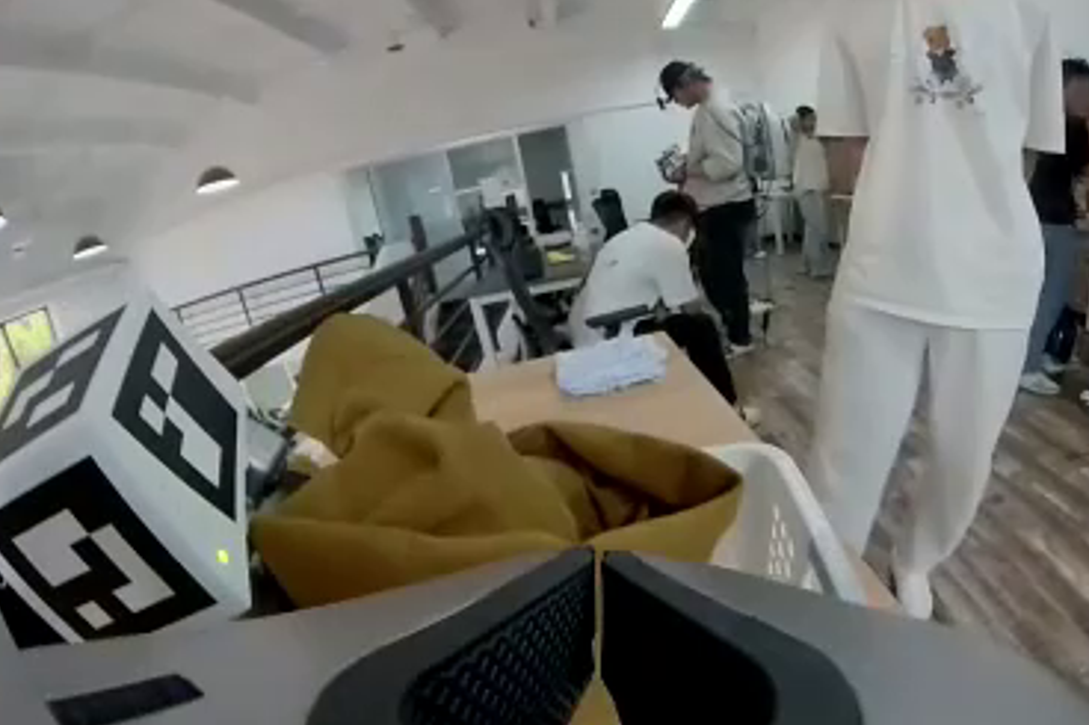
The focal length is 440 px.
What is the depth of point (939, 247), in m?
0.600
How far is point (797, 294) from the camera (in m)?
3.484
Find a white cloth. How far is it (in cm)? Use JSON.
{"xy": [939, 69], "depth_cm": 52.2}
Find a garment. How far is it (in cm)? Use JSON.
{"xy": [637, 270], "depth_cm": 163.9}
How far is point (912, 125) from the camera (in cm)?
58.2
